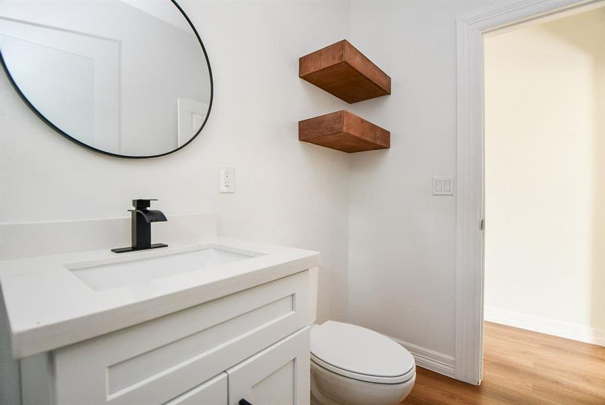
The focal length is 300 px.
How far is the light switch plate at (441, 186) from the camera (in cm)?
172.3
